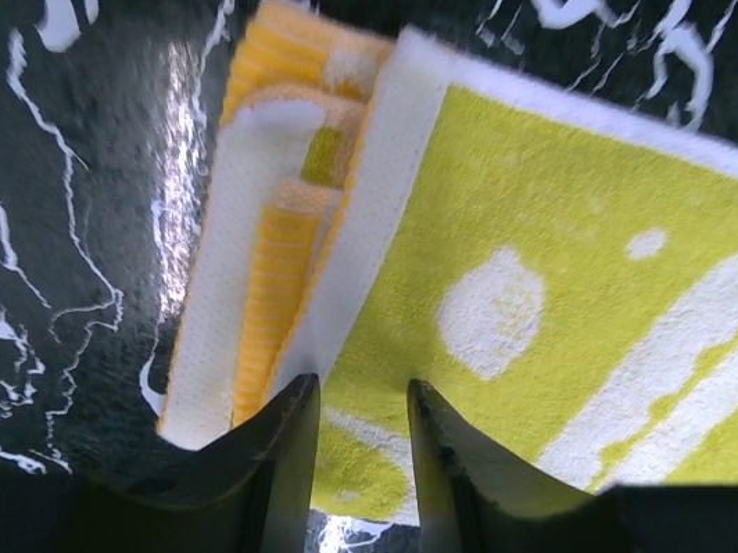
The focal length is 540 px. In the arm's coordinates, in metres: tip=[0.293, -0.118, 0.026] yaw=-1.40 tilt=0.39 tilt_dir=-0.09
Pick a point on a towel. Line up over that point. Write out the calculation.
Towel: pixel (587, 269)
Spot straight below the gripper: (361, 383)
Offset right in the image ≈ 0.060 m
Offset up in the image ≈ 0.034 m
Image right, in the arm's axes = (cos(yaw), sin(yaw)) = (cos(-1.40), sin(-1.40)) = (0.170, -0.985)
Image up, in the arm's axes = (-sin(yaw), cos(yaw)) = (0.985, 0.170)
Move = offset right × image right + offset up × image up = 0.060 × (0.170, -0.985) + 0.034 × (0.985, 0.170) = (0.044, -0.053) m
New position = tip + move = (0.293, -0.118) + (0.044, -0.053) = (0.337, -0.171) m
Distance to move = √(0.044² + (-0.053)²) = 0.069 m
Lined up to begin with (within 0.02 m)? 0.069 ≥ 0.02, so no
